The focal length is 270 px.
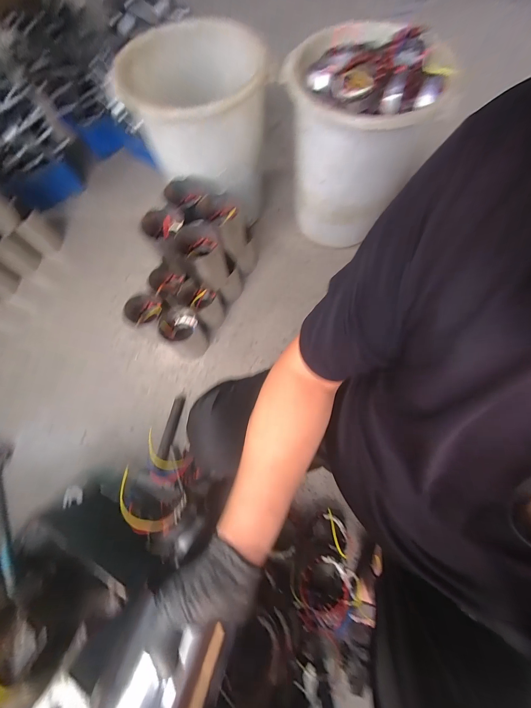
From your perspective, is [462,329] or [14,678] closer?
[462,329]

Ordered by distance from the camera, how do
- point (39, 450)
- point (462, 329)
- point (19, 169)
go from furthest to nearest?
point (19, 169), point (39, 450), point (462, 329)

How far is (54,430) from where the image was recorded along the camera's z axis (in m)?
0.946

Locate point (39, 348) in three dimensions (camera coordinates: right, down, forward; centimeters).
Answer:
(-83.8, -2.0, 100.7)

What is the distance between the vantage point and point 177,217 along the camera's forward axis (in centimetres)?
81.3

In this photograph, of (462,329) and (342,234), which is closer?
(462,329)

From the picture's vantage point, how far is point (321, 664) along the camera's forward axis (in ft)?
2.117

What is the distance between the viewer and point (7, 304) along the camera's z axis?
109.0 centimetres

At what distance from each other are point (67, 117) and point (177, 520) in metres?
1.769

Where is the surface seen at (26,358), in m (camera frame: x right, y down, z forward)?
(-0.882, 0.018, 1.004)

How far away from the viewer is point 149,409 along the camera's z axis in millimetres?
908

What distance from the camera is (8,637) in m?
0.430

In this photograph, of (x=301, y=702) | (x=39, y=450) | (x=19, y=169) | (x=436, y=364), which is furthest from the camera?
(x=19, y=169)

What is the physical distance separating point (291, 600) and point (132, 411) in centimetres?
69.3

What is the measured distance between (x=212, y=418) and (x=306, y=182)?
75.9 cm

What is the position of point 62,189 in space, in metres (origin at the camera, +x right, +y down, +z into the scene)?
(-0.931, -0.752, 1.244)

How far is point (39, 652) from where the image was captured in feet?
1.424

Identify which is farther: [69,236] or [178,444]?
[69,236]

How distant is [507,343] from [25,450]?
1269mm

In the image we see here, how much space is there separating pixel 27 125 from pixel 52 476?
1265 millimetres

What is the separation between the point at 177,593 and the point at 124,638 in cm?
34.2

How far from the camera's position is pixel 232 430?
45.8cm

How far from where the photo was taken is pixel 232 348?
3.127 ft
